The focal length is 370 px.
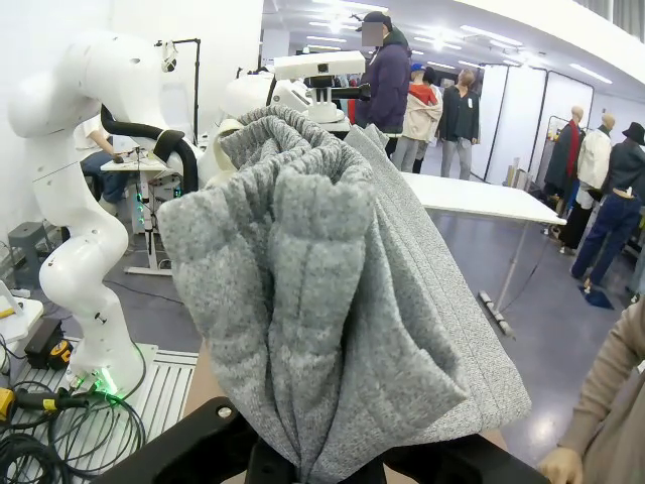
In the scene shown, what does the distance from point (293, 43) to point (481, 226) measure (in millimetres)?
4840

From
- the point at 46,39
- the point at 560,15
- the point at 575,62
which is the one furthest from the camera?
the point at 575,62

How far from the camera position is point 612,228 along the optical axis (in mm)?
2553

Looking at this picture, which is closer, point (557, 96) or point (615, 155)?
point (615, 155)

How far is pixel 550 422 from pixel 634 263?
11.172 ft

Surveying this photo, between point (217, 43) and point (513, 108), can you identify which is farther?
point (513, 108)

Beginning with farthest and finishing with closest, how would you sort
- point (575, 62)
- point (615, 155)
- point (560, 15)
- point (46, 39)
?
point (575, 62)
point (560, 15)
point (615, 155)
point (46, 39)

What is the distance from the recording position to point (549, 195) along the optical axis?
12.276ft

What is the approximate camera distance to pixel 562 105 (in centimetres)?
414.1

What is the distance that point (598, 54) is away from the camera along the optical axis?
3.334 meters

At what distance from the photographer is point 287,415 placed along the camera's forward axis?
0.288 ft

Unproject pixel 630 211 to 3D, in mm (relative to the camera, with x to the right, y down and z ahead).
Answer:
(2653, -355, 2338)

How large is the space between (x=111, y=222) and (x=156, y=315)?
161.2 centimetres

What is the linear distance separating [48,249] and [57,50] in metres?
1.750

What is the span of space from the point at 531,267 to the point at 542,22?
3.090m

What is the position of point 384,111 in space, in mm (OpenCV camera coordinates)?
(422, -959, 2347)

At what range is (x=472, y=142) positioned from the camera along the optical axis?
13.762ft

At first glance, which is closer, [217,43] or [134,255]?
[134,255]

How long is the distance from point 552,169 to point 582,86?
1.943 meters

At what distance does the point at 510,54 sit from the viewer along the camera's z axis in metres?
4.976

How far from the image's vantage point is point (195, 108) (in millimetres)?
2248

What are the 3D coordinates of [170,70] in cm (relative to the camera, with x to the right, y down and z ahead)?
(-103.5, -124.4, 214.0)

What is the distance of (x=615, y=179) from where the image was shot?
2.626 meters
